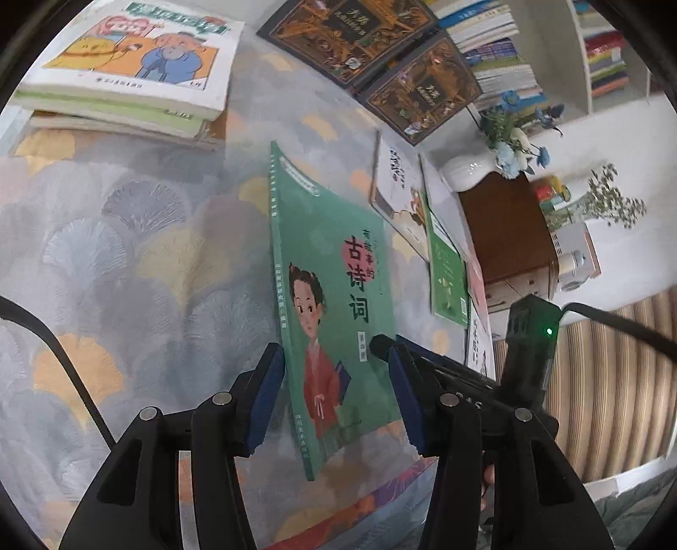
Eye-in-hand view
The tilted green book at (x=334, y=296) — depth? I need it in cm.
~21.1 cm

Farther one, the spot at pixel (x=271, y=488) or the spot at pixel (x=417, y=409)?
the spot at pixel (x=271, y=488)

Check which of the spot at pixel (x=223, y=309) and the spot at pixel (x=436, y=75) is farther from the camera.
the spot at pixel (x=436, y=75)

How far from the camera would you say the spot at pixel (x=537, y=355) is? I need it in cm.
~14.2 cm

